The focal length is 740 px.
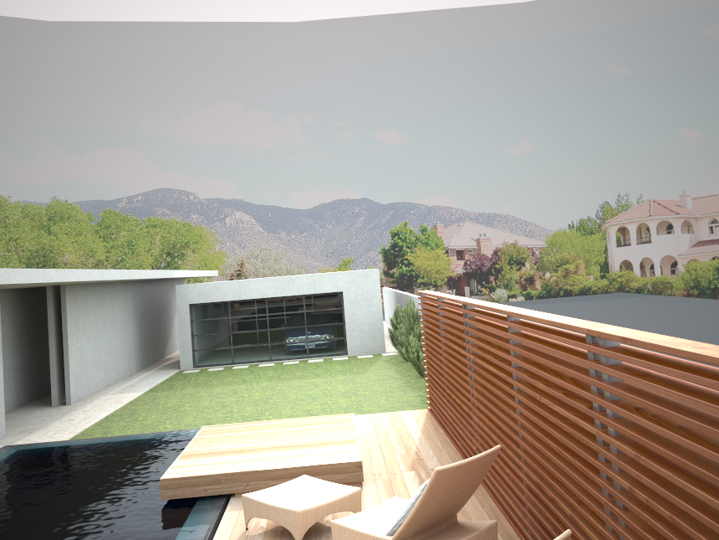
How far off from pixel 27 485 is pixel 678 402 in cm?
773

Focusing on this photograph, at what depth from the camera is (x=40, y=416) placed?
56.2 feet

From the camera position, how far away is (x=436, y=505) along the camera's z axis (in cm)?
515

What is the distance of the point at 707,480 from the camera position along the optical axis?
2.73 meters

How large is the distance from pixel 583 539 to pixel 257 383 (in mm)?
16136

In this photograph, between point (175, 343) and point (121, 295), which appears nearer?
point (121, 295)

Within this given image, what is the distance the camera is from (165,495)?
293 inches

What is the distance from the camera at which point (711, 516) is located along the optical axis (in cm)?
278

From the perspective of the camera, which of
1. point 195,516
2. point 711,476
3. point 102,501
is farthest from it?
point 102,501

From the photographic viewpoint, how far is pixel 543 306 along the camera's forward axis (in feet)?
158

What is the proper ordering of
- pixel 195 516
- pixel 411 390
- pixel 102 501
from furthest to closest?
pixel 411 390
pixel 102 501
pixel 195 516

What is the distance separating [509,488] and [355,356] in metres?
18.6

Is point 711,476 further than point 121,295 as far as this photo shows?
No

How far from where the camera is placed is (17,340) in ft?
62.6

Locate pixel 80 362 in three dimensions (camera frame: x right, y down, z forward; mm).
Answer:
(-7266, 2411, 19387)

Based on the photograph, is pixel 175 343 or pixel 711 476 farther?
pixel 175 343

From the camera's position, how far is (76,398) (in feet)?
62.2

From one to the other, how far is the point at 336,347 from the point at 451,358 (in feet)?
54.8

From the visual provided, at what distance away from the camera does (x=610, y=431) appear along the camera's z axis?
3753mm

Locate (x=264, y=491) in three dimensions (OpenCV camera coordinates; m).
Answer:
(-0.83, 1.92, 6.61)

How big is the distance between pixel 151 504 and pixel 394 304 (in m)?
25.0

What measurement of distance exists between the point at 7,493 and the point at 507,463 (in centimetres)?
557

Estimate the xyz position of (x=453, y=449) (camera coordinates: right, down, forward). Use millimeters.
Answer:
(1074, 2040, 8683)
